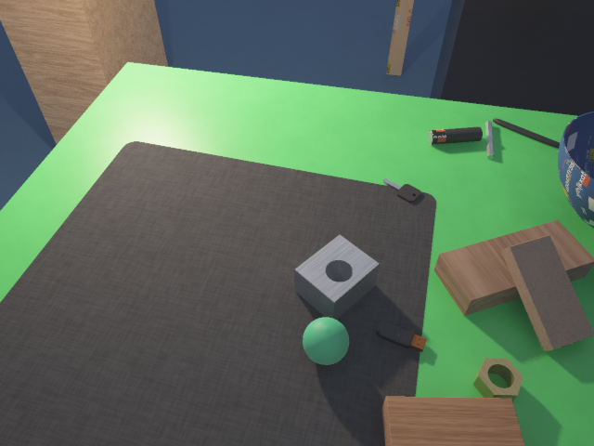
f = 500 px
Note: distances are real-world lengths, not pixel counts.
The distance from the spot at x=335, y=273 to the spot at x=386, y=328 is 72 mm.
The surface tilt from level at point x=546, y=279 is 26°.
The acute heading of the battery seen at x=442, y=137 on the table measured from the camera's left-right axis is 7°.
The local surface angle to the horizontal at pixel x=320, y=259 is 0°.
